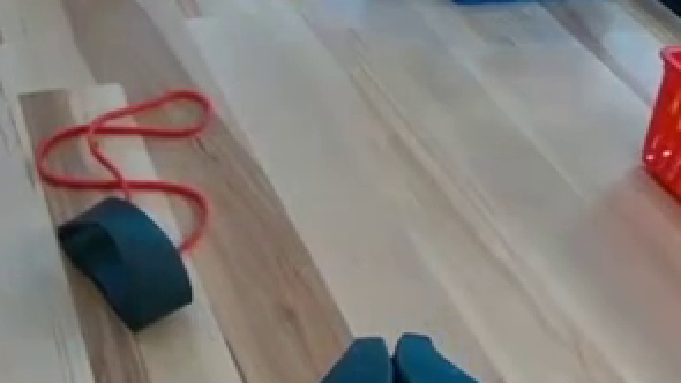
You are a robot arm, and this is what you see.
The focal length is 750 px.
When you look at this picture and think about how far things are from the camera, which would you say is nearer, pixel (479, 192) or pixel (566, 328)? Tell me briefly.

Pixel (566, 328).

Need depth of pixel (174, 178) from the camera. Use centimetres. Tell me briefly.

Estimated at 30.4 centimetres.

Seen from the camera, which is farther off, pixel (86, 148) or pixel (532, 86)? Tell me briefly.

Looks like pixel (532, 86).

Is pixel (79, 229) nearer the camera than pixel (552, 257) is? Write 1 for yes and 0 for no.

1

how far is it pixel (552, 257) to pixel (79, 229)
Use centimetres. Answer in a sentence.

I'd say 18.6 centimetres.

